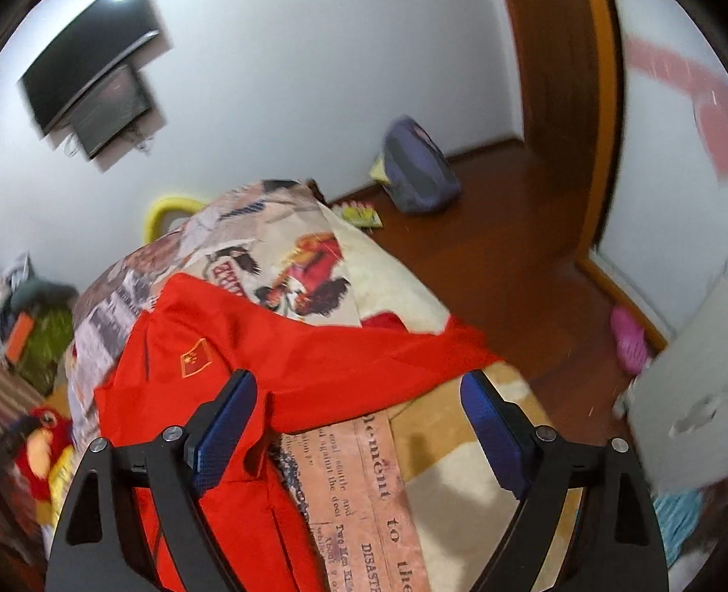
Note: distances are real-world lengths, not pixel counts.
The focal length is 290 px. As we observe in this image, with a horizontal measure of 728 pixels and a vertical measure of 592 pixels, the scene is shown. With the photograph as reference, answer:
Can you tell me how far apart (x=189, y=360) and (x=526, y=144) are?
1959mm

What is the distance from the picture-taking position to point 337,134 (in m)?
1.169

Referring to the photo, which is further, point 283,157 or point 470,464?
point 283,157

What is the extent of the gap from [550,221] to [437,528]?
1.253 meters

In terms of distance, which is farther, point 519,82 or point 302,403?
point 519,82

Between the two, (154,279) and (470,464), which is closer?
(470,464)

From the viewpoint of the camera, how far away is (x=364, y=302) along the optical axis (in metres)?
0.410

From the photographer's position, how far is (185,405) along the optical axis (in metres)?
0.290

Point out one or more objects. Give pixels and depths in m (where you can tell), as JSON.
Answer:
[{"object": "purple backpack", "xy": [417, 170], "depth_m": 1.165}, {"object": "bed cover", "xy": [379, 482], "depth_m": 0.217}, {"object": "jacket", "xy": [252, 362], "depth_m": 0.331}, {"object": "wooden floor", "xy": [507, 232], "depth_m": 1.058}, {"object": "pink slipper", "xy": [627, 334]}, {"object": "white cabinet", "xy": [689, 392]}]

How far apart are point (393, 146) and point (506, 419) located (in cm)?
132.3

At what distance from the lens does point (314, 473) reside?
0.244 m

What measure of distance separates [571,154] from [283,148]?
1.488 metres

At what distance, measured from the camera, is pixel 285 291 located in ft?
1.500

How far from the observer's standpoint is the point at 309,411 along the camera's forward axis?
0.271m

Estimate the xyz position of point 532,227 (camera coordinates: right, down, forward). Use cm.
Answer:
(71.3, -28.8, 103.5)

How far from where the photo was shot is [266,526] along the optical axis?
190 mm

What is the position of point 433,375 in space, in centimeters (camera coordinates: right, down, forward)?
(6.9, 7.8, 27.1)

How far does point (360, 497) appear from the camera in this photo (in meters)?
0.214
